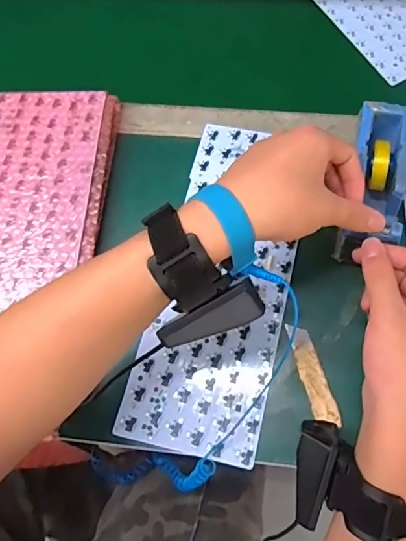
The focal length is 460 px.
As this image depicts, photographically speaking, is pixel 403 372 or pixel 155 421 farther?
pixel 155 421

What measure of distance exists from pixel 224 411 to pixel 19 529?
33.5 centimetres

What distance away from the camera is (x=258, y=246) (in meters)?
0.45

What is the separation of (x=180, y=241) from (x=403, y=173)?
0.20m

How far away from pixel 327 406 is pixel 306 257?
0.430ft

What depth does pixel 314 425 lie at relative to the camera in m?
0.35

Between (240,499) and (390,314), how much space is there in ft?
1.02

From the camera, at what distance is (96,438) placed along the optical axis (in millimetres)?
430

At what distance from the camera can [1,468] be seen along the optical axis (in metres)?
0.31

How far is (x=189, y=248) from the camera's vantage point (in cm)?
28.5

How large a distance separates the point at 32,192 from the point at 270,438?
31.6cm

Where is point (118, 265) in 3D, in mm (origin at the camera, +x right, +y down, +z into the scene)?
(-49, -5, 291)

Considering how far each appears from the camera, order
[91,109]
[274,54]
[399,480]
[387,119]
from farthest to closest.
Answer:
[274,54] → [91,109] → [387,119] → [399,480]

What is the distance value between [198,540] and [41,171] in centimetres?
39.6

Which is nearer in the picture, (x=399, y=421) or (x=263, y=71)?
(x=399, y=421)

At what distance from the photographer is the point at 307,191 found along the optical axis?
30.7cm

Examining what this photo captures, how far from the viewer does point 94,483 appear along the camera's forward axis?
0.83 metres

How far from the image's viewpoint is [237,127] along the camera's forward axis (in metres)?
0.48

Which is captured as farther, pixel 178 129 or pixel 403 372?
pixel 178 129

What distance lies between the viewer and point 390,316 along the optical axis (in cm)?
32.4

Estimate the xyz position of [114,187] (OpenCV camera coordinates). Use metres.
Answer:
(-0.090, -0.089, 0.492)

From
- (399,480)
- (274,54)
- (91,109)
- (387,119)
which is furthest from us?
(274,54)

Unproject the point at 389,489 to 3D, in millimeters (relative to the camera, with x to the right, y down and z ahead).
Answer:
(123, 141, 311)
